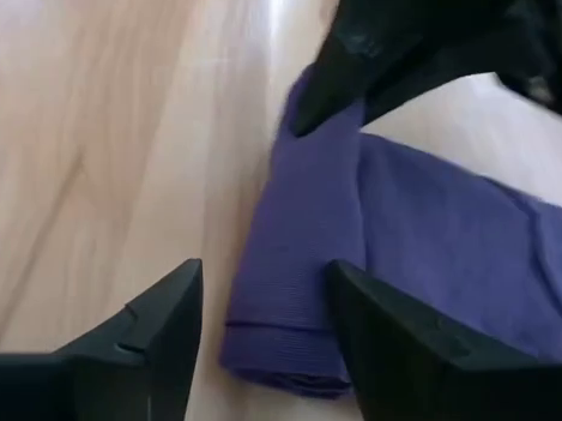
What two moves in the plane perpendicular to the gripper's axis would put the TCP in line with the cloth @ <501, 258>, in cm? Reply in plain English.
You'd move 10.5 cm to the right and 2.3 cm down.
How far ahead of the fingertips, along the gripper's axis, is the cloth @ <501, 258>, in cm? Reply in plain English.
About 5.2 cm.
